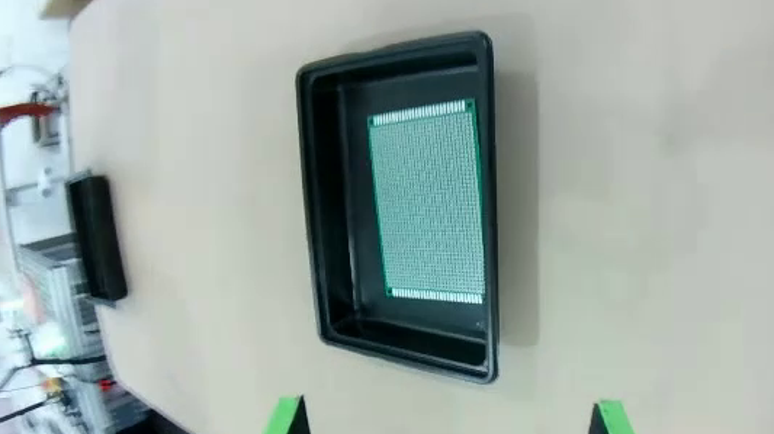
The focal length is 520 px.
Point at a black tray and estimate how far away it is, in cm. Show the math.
Pixel: (427, 86)
Edges: (394, 45), (400, 360)
Apparent size = sqrt((400 - 394)^2 + (360 - 45)^2) = 315 px
Real size ≈ 18.7 cm
Distance = focal length * real size / apparent size = 520 * 18.7 / 315 = 30.9 cm
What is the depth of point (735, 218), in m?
0.225
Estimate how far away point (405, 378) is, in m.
0.366
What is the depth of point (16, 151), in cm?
221.0
